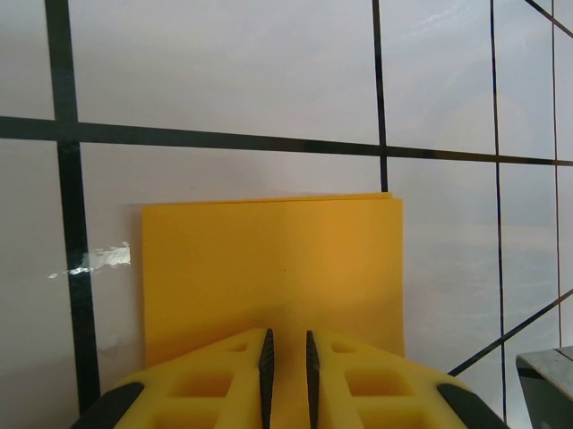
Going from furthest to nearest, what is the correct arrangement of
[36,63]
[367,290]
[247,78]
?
[367,290], [247,78], [36,63]

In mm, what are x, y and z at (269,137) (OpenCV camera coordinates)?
(-4, -22, 99)

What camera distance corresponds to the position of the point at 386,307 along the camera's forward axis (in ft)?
0.417

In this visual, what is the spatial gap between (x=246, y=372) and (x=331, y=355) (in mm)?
18

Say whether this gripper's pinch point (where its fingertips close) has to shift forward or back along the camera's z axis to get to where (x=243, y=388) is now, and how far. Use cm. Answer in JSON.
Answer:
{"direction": "back", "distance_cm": 3.1}

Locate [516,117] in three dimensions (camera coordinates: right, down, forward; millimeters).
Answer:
(136, -58, 207)

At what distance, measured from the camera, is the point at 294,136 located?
0.104m

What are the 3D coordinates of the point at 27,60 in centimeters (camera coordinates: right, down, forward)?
(-4.8, -2.9, 6.6)

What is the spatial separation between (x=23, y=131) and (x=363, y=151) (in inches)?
3.77

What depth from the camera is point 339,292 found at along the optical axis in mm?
112

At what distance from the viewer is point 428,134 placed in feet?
0.487

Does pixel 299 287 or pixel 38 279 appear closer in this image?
pixel 38 279

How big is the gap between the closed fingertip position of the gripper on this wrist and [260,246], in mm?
27

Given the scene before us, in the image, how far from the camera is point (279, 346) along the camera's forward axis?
98 mm

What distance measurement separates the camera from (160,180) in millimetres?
81

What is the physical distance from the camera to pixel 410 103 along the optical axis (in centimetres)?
14.1

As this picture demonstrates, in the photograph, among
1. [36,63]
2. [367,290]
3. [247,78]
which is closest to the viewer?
[36,63]

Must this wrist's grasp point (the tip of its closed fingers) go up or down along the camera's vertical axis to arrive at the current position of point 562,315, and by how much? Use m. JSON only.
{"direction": "down", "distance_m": 0.040}

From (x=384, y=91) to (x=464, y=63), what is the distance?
68mm

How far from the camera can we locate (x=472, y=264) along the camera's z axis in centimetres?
17.3

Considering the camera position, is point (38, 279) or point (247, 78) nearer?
point (38, 279)

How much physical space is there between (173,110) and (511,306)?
0.212 m

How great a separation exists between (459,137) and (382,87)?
0.059m

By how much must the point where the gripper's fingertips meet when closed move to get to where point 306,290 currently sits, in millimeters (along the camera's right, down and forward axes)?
(5, -12, 10)

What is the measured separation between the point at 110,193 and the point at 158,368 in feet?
0.122

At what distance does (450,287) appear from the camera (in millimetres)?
160

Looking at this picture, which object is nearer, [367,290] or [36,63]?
[36,63]
